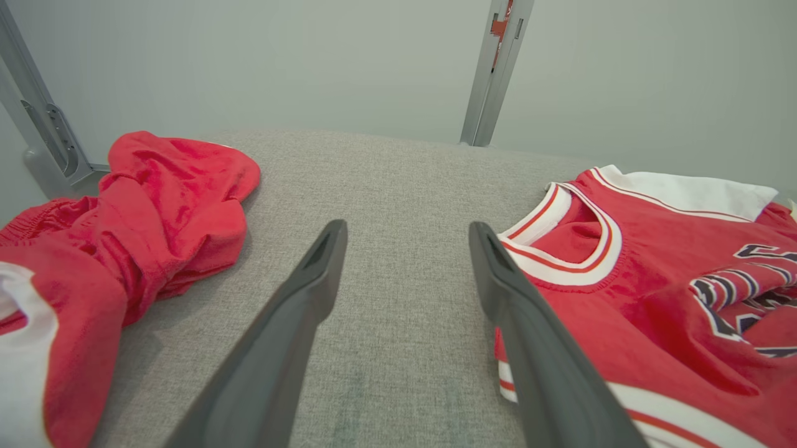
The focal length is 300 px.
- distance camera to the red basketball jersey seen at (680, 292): 16 cm
